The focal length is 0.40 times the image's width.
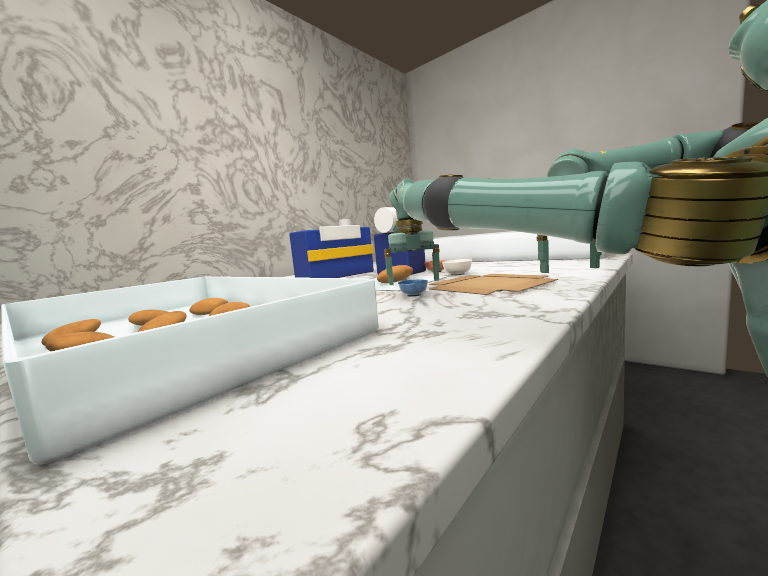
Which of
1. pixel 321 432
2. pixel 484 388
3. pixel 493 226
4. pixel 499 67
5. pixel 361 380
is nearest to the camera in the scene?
pixel 321 432

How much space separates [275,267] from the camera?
1914 mm

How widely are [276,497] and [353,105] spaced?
2.583 meters

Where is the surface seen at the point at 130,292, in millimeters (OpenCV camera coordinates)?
(-677, 12, 876)

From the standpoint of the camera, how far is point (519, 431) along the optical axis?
39.5cm

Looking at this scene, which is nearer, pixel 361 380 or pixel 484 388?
pixel 484 388

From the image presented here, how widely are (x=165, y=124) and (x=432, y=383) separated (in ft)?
5.731

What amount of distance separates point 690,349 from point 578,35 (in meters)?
1.979

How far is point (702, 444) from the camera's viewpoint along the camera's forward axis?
4.313 feet

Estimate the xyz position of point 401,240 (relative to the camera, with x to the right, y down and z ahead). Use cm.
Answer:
(4.4, -12.0, 82.7)

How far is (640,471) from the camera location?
1205mm

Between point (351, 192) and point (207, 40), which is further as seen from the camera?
point (351, 192)

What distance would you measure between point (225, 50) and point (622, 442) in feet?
8.524

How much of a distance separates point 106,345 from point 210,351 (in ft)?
0.289

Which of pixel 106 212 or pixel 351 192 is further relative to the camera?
pixel 351 192

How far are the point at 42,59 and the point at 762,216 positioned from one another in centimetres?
196.5

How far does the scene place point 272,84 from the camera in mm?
1868

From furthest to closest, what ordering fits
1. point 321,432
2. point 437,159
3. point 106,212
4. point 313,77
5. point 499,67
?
point 437,159 → point 499,67 → point 313,77 → point 106,212 → point 321,432

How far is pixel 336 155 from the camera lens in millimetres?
2241

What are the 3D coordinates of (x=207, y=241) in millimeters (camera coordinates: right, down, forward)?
(-875, -230, 1627)

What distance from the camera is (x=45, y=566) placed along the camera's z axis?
0.571ft

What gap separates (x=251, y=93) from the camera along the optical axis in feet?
5.827

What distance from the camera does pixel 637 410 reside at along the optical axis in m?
1.584
